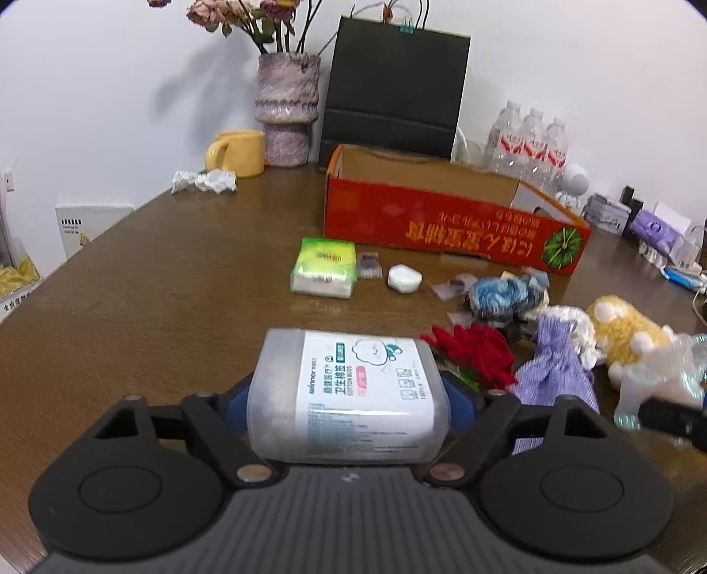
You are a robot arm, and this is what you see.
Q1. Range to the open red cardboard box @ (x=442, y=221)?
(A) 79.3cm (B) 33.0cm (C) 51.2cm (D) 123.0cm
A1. B

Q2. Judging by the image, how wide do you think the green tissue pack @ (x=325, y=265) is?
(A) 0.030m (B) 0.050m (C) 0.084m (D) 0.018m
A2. B

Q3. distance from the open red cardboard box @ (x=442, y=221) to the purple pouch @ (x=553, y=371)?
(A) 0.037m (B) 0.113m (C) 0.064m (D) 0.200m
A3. D

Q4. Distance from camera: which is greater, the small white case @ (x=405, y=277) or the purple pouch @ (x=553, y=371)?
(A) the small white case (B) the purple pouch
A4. A

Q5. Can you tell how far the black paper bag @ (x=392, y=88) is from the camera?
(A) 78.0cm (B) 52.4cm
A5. B

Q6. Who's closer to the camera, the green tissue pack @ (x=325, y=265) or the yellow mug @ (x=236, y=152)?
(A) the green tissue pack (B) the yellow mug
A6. A

